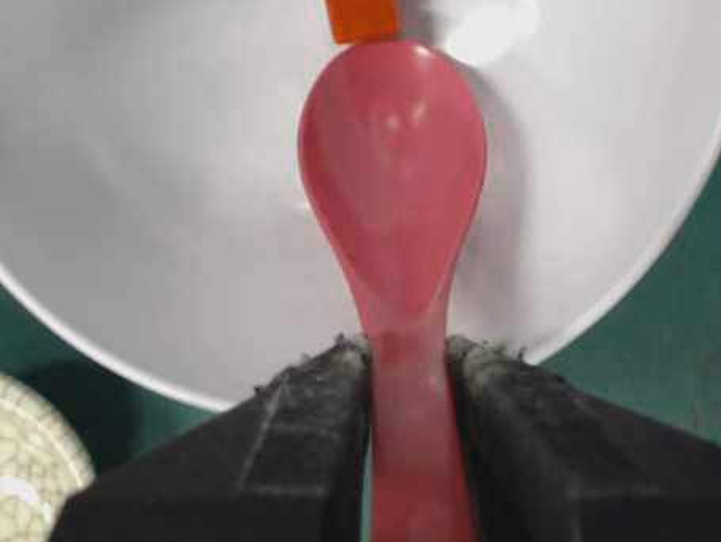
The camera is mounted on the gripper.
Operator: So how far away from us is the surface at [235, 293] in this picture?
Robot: 21.8 centimeters from the camera.
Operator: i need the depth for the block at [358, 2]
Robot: Estimated at 22.1 centimeters.
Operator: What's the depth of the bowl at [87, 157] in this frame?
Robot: About 22.0 centimeters from the camera.
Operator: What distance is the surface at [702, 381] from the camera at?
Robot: 25.7 centimeters, roughly.
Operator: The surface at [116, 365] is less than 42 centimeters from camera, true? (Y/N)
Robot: Y.
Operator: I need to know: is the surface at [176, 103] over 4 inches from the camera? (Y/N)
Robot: Y.
